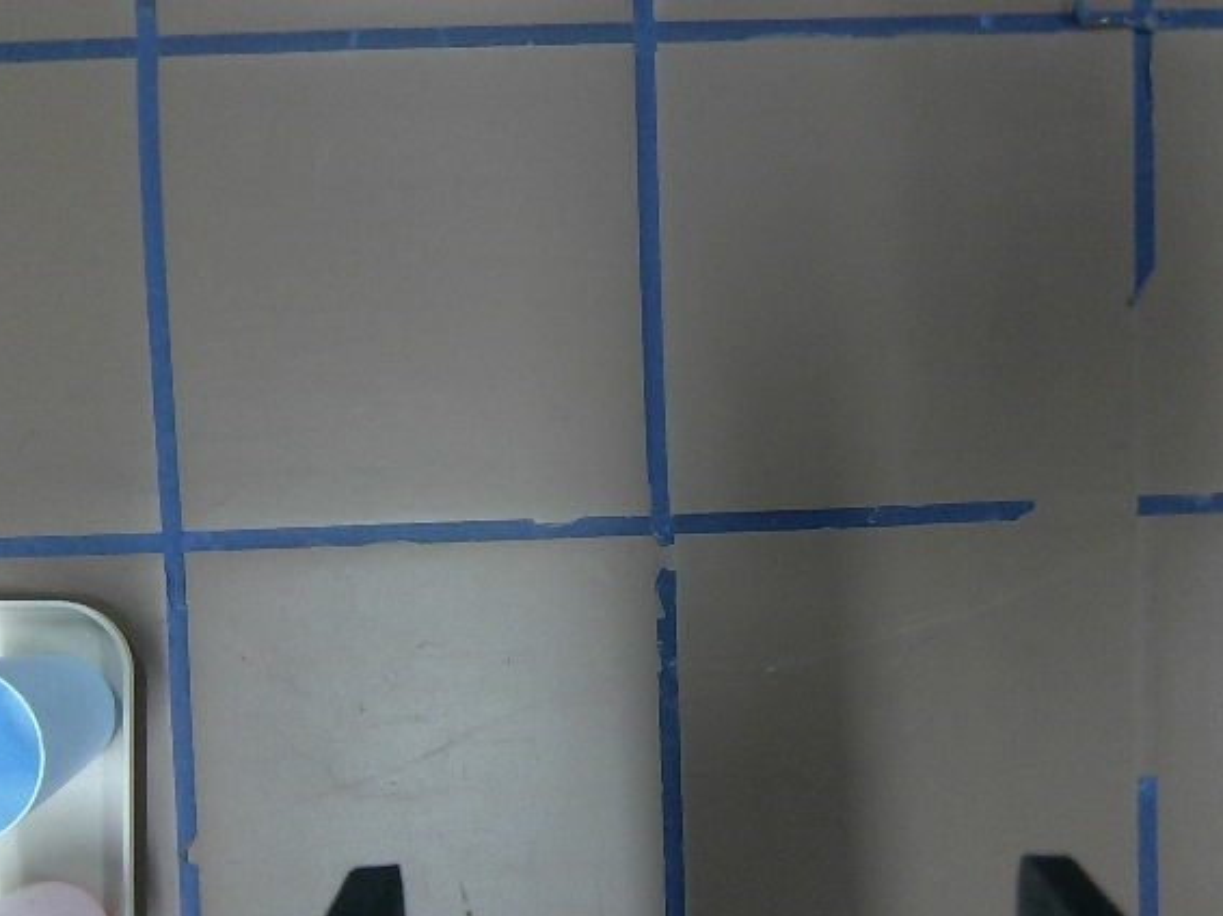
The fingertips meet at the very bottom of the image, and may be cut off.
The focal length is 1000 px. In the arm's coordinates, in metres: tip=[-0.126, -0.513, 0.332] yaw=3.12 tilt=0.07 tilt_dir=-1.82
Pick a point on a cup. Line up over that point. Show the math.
Cup: pixel (52, 733)
Going straight down, the gripper lands at: (643, 614)
Error right in the picture ≈ -0.260 m
Error up in the picture ≈ -0.043 m
Picture right, in the arm's axes = (cos(yaw), sin(yaw)) = (cos(3.12), sin(3.12)) = (-1.000, 0.022)
Picture up, in the arm's axes = (-sin(yaw), cos(yaw)) = (-0.022, -1.000)
Move = error right × picture right + error up × picture up = -0.260 × (-1.000, 0.022) + (-0.043) × (-0.022, -1.000) = (0.261, 0.037) m
Goal = tip + move = (-0.126, -0.513) + (0.261, 0.037) = (0.135, -0.476) m
Distance to move = √(0.261² + 0.037²) = 0.264 m
Lined up already (within 0.02 m)? 0.264 ≥ 0.02, so no
